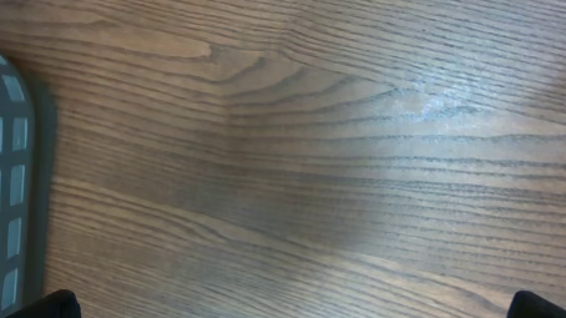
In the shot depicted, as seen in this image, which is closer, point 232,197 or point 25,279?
point 232,197

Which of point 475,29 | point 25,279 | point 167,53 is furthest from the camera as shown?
point 25,279

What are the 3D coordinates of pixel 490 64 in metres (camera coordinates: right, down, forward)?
(0.141, -0.064, 0.273)

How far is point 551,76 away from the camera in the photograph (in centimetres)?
27.0

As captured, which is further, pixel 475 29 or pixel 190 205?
pixel 190 205

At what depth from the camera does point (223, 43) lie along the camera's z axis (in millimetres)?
292

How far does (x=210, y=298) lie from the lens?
310 millimetres

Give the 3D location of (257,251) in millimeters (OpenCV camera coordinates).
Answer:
(-19, 69, 303)

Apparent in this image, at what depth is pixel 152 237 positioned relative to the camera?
0.311 m

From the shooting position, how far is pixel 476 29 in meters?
0.273

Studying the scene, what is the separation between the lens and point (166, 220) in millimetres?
308

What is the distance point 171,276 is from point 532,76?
11.69 inches

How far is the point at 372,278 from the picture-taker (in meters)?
0.295

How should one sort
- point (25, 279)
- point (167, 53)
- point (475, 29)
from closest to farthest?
point (475, 29), point (167, 53), point (25, 279)

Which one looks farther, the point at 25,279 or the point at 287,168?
the point at 25,279

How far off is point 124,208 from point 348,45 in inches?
8.15

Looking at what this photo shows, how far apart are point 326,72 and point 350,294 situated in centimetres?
16.3

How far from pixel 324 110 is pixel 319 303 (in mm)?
144

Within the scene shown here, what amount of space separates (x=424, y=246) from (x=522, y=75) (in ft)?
0.441

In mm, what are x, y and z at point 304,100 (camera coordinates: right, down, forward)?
(16, -41, 289)

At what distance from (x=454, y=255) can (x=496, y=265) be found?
0.100ft

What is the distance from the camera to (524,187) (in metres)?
0.277

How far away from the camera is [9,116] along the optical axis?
0.249 m
